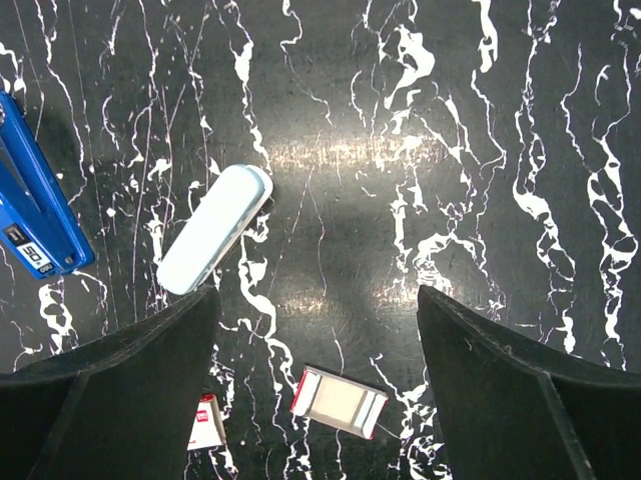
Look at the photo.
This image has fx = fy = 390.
| camera depth of the point at (258, 157) | 11.7 inches. |
| the point at (357, 367) to the point at (92, 328) straight line | 8.7 inches. |
| nearer item, the point at (467, 452) vs the point at (333, 132) | The point at (467, 452). |
| sensor-to-point at (92, 328) distance | 12.7 inches. |
| range to the point at (360, 96) | 11.4 inches. |
| depth at the point at (357, 367) | 12.5 inches. |
